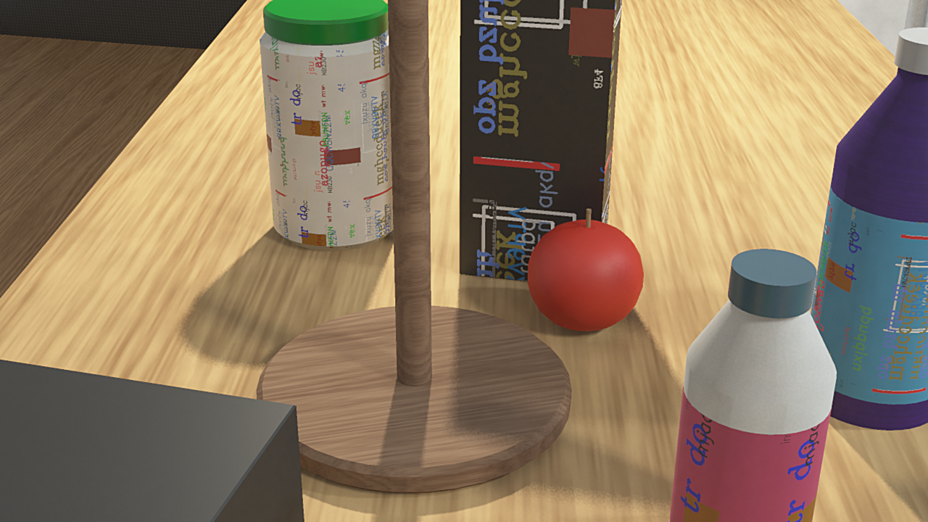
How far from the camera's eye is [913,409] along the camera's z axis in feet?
1.837

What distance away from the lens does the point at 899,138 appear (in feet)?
1.682

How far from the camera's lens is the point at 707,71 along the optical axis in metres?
1.083

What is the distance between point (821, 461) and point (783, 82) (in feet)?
2.205

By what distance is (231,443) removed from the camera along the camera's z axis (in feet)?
1.422

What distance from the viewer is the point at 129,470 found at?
418 mm

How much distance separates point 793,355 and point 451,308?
257 millimetres

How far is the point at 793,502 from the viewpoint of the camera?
43.9 centimetres

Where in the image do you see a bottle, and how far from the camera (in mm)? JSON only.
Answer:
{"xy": [755, 399], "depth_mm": 418}

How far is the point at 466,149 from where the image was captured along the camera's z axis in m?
0.673

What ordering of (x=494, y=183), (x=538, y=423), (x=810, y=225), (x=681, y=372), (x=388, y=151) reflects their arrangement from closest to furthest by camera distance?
(x=538, y=423)
(x=681, y=372)
(x=494, y=183)
(x=388, y=151)
(x=810, y=225)

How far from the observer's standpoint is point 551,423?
0.545 m

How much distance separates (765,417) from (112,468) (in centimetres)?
23.4

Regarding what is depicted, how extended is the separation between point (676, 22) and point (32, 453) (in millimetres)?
954

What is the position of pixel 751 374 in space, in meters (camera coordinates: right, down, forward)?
(0.103, 0.040, 0.419)

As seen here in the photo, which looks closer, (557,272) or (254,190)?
(557,272)

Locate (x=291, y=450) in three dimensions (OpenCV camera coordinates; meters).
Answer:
(-0.067, 0.074, 0.458)

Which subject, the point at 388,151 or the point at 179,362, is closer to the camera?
the point at 179,362
